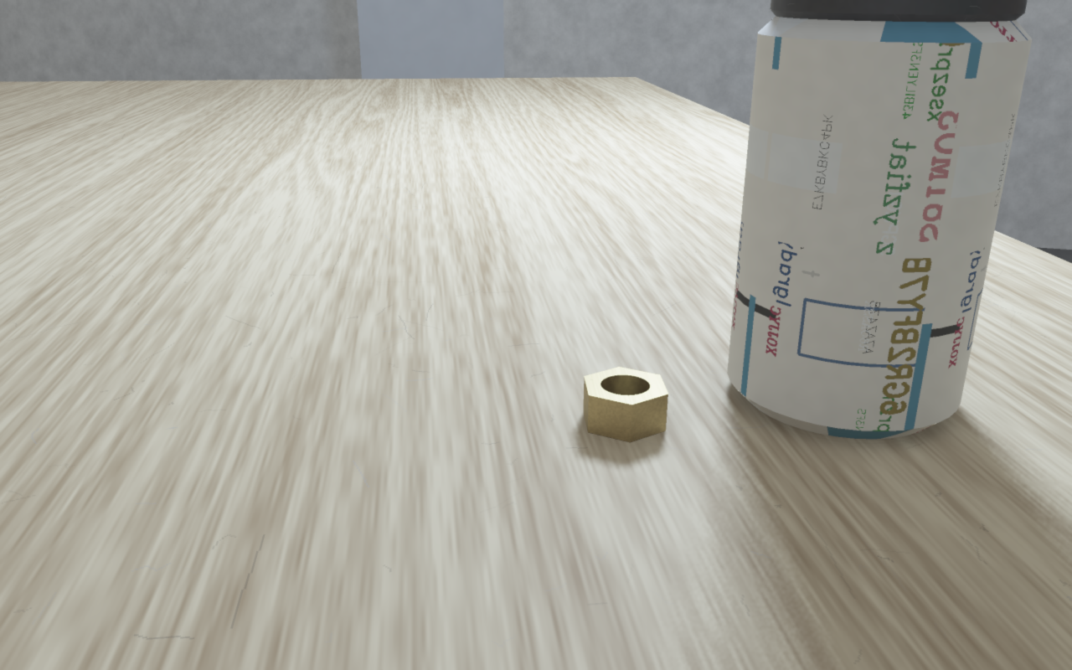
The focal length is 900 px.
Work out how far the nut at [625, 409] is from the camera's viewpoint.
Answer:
About 28.2 cm.
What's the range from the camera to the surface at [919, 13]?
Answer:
That's 23.9 cm.
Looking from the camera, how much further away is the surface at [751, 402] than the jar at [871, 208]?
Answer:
Depth difference is 4.8 cm.
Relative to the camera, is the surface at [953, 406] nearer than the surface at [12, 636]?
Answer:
No
